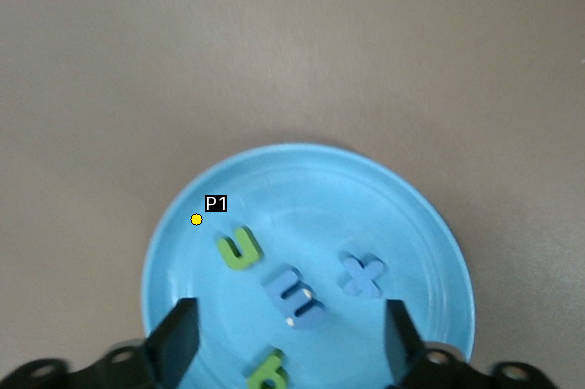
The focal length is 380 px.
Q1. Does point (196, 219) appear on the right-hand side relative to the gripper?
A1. No

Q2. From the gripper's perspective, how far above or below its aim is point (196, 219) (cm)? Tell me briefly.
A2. 3.2 cm up in the tool frame.

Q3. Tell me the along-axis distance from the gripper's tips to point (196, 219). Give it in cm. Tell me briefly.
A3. Something like 7.9 cm.

